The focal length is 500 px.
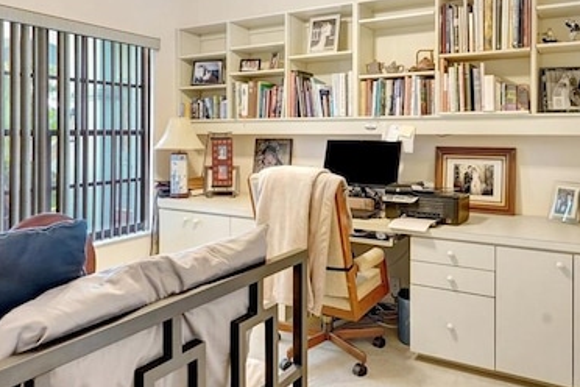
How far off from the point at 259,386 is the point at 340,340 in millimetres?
1478

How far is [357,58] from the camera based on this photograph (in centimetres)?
323

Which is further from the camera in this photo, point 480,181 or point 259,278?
point 480,181

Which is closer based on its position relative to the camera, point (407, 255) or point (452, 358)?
point (452, 358)

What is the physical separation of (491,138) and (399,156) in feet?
1.84

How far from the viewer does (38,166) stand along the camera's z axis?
3.04 m

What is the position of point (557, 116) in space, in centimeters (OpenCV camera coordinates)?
(143, -42, 267)

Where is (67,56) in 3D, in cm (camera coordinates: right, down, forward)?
(-144, -88, 317)

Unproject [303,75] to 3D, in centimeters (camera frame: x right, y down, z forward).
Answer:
(9, -85, 356)

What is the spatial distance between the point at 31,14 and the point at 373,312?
284 centimetres

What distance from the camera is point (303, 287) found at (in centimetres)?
150

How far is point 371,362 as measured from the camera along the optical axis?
2772 millimetres

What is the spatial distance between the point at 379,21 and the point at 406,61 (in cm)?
33

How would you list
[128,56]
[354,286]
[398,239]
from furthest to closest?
[128,56] > [398,239] > [354,286]

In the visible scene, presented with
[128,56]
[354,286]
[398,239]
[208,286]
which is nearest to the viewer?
[208,286]

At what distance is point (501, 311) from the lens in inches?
99.1

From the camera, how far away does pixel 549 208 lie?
295 cm

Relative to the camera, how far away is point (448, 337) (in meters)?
2.67

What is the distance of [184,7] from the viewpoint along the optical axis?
399 centimetres

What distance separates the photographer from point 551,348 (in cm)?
241

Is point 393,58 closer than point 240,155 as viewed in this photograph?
Yes

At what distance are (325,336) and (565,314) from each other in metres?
1.19

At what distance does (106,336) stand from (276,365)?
58cm
